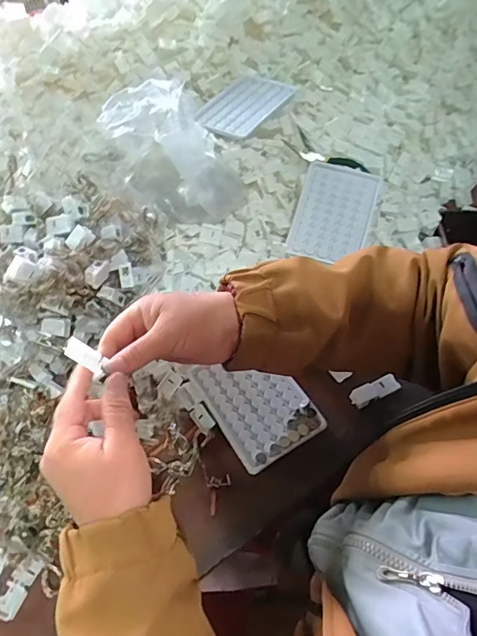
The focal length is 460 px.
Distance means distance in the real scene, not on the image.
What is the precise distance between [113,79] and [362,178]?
37.2 centimetres

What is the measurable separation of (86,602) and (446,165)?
0.734 metres

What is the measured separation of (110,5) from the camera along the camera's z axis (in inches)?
27.39

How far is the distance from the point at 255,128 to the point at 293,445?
0.417 metres

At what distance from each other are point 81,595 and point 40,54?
2.068ft

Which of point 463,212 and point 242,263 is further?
point 463,212

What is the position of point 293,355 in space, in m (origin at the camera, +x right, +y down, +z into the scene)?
(0.047, 0.032, 0.394)

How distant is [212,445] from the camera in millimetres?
482

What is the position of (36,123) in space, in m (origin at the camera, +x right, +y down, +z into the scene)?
(-0.268, -0.258, 0.615)

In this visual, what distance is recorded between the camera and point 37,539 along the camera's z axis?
41.8 cm

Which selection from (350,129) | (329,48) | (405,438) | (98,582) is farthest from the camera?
(329,48)

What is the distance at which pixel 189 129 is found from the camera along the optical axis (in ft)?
1.712

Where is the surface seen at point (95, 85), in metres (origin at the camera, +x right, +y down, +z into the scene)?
(-0.201, -0.326, 0.649)

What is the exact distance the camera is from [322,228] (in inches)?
23.81

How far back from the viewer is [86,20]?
2.223ft

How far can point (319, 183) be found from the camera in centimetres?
61.8

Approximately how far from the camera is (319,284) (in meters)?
0.388

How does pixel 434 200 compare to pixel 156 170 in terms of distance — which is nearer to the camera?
pixel 156 170

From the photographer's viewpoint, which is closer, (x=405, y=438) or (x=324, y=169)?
(x=405, y=438)

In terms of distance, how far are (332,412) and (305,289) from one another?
18.4cm

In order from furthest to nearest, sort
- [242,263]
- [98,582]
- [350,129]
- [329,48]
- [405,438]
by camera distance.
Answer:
[329,48], [350,129], [242,263], [405,438], [98,582]

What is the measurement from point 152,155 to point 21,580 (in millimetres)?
475

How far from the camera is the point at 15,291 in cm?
43.4
